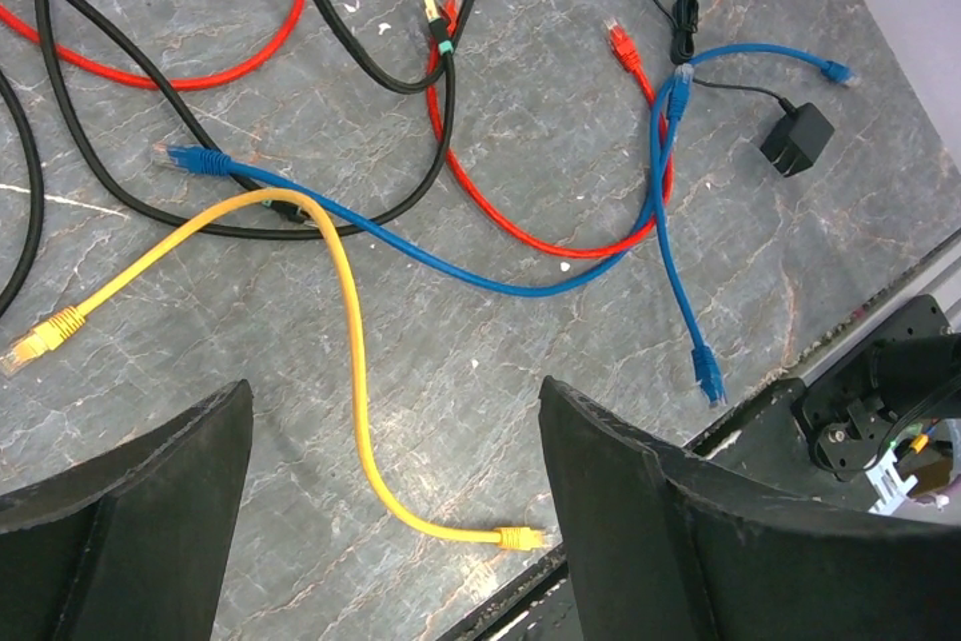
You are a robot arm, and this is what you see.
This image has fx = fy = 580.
How far is the red plug at column 625, row 50 displaced sideways from the gripper fingers? Answer in cm. Round it. -> Right by 17 centimetres
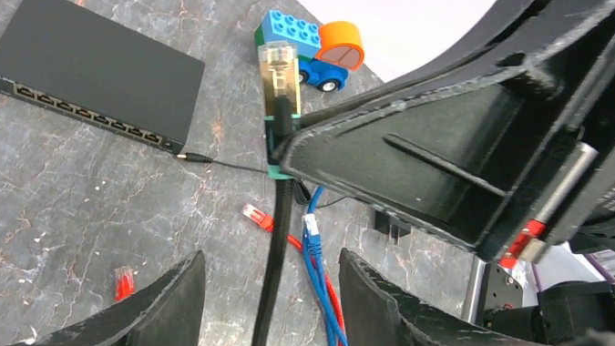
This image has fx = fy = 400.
How far is the black network switch at column 74, row 64 displaced sideways from the gripper fingers? Answer in cm. Round it. -> Left by 17 centimetres
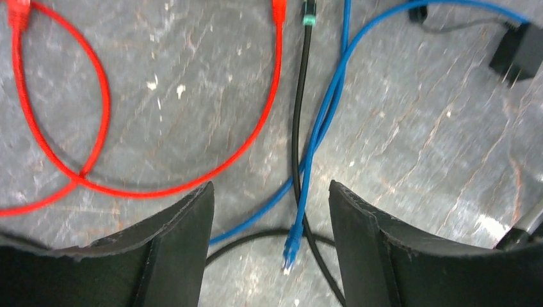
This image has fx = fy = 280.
How far is the small black power adapter at column 517, row 59 displaced sideways from the gripper fingers? Answer in cm. Round it. -> Right by 25 centimetres
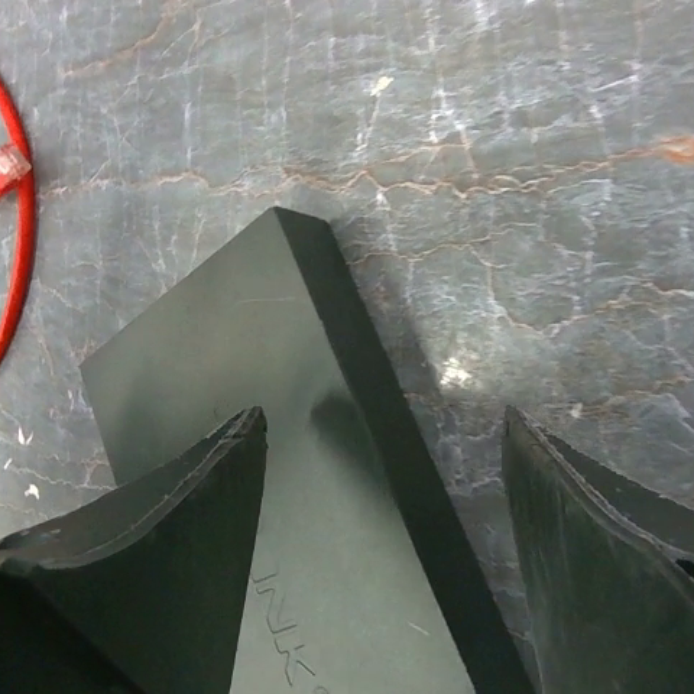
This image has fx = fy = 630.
How far is the red plug at column 2, row 172 displaced sideways from the gripper fingers? Answer in cm. Round it. -> Left by 16 centimetres
